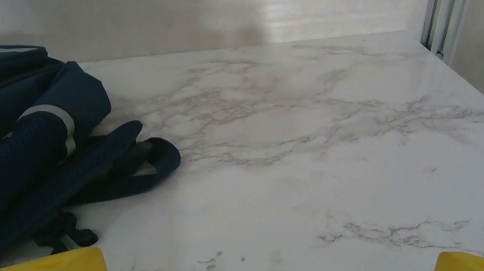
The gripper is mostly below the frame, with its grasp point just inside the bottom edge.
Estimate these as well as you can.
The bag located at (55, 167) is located 21.2 centimeters from the end effector's fingertips.
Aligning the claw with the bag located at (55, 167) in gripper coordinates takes 15.6 centimeters to the left and 4.5 centimeters down.
